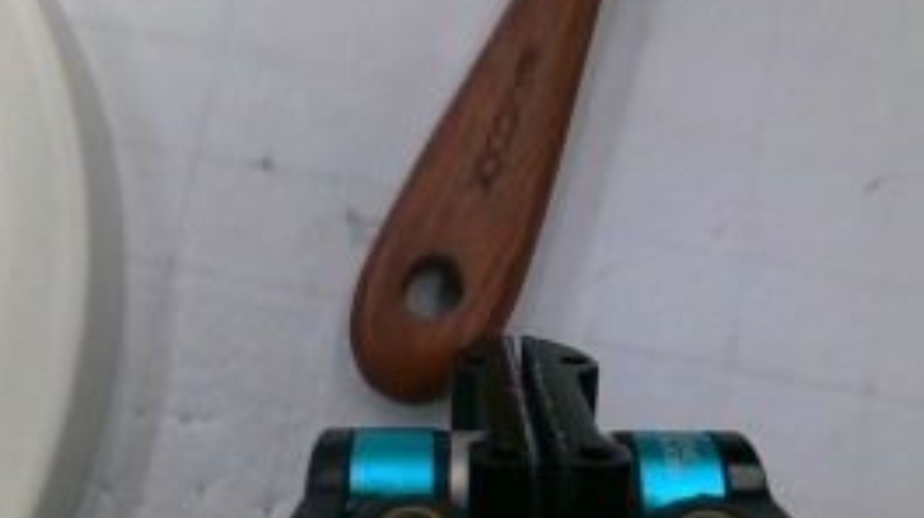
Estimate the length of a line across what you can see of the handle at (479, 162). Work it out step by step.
True size ≈ 2.0 cm
Edges: (429, 141), (548, 192)
Size in the image = √((548 − 429)² + (192 − 141)²) = 129 px
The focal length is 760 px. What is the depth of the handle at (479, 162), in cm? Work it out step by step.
Depth = focal length × true size ÷ size in the image = 760 × 2.0 ÷ 129 = 11.8 cm
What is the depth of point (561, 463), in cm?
7.3
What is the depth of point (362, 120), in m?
0.131
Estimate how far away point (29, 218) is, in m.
0.116
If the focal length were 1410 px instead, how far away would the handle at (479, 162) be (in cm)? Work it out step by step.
Depth = focal length × true size ÷ size in the image = 1410 × 2.0 ÷ 129 = 21.9 cm
